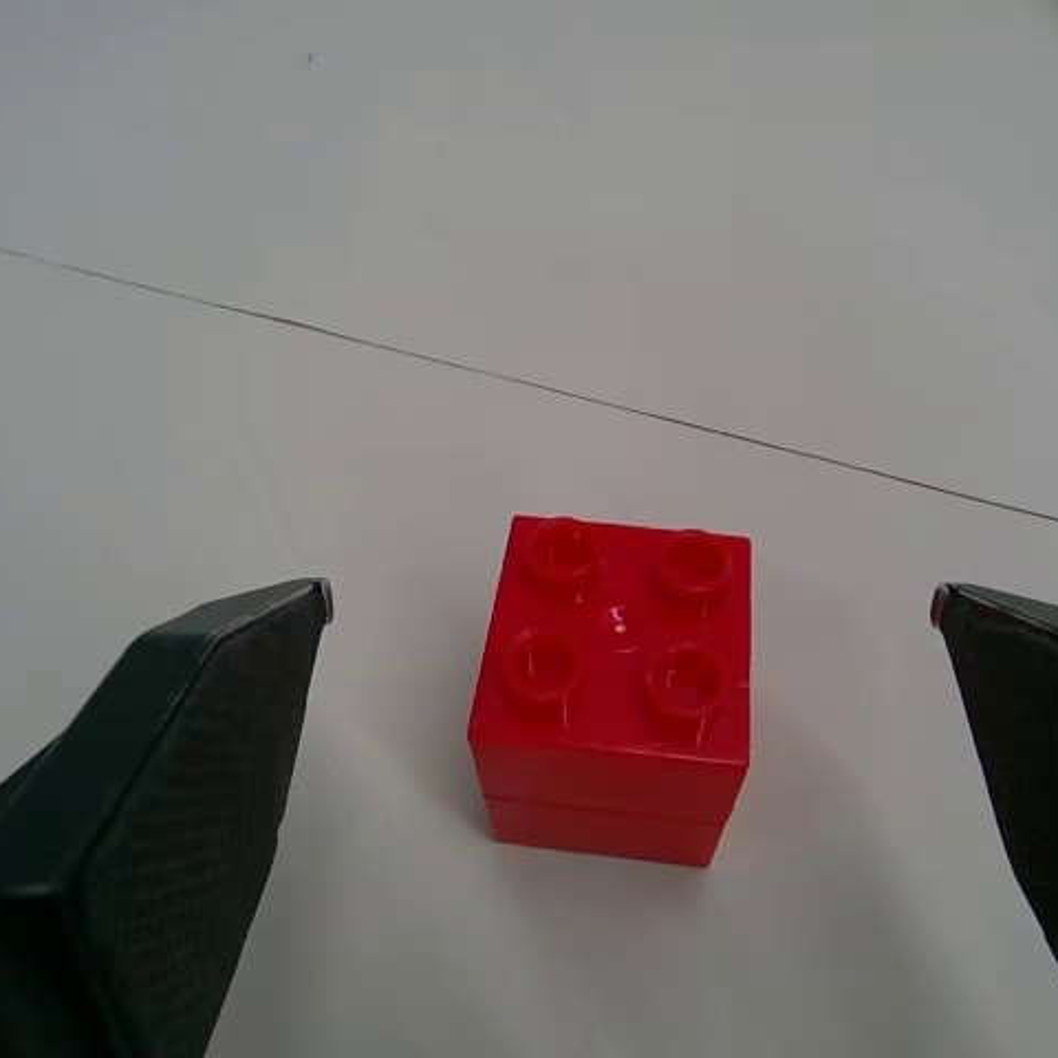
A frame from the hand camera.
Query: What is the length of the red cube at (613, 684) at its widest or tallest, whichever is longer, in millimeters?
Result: 45
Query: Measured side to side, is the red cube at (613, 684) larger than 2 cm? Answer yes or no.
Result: Yes
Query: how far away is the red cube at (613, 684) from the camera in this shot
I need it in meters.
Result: 0.10
